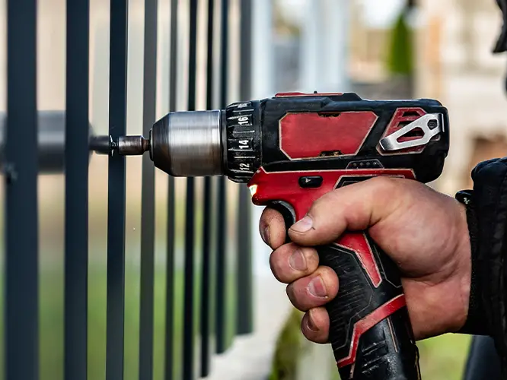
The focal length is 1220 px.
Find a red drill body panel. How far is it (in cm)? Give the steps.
Pixel: (323, 135)
Edges: (279, 138), (374, 125)
Size in the image = √((374 − 279)² + (138 − 125)²) = 96 px
Physical size ≈ 6.0 cm
Distance = focal length × physical size / size in the image = 1220 × 6.0 / 96 = 76.2 cm
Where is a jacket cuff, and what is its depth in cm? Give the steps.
Pixel: (492, 242)
Edges: (481, 334), (499, 159)
Size in the image = √((499 − 481)² + (334 − 159)²) = 176 px
Physical size ≈ 11.0 cm
Distance = focal length × physical size / size in the image = 1220 × 11.0 / 176 = 76.2 cm
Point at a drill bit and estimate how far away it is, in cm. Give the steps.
Pixel: (119, 145)
Edges: (90, 145), (149, 146)
Size in the image = √((149 − 90)² + (146 − 145)²) = 59 px
Physical size ≈ 3.9 cm
Distance = focal length × physical size / size in the image = 1220 × 3.9 / 59 = 80.6 cm
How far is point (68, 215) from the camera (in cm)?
80.8
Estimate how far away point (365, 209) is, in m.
0.764
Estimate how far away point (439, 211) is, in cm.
77.1
